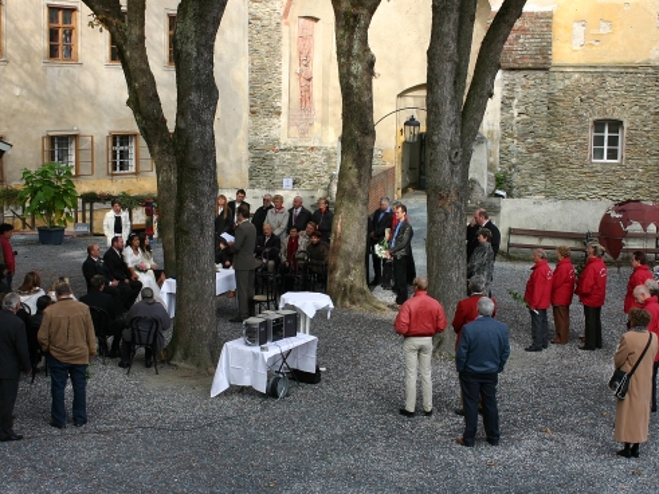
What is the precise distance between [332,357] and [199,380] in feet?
7.27

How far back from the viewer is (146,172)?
35.0 metres

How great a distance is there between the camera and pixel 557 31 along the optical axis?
104 feet

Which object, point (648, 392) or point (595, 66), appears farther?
point (595, 66)

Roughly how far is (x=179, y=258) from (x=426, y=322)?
359 centimetres

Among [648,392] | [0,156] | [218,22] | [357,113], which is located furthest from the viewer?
[0,156]

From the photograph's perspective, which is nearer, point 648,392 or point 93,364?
point 648,392

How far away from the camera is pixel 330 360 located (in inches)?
582

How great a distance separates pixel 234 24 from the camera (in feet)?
116

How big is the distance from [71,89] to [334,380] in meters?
21.5

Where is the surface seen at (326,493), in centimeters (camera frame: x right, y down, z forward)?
(-2, 216, 973)

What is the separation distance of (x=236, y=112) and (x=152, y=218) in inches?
321

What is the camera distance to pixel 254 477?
10.1 m

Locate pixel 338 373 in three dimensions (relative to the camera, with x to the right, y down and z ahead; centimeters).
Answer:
(12, 161, 1407)

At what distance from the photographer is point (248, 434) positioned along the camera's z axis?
1135cm

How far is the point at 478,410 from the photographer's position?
11.7 metres

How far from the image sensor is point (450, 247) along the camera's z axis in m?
15.0

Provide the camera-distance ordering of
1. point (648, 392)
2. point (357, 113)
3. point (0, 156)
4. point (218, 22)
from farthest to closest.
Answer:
point (0, 156) > point (357, 113) > point (218, 22) > point (648, 392)

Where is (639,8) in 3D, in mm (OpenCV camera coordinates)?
(8736, -6713, 31653)

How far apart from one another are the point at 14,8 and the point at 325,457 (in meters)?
24.1

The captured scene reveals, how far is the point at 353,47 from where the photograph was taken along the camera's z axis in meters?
17.6

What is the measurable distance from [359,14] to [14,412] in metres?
8.78

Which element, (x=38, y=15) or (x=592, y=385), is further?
(x=38, y=15)
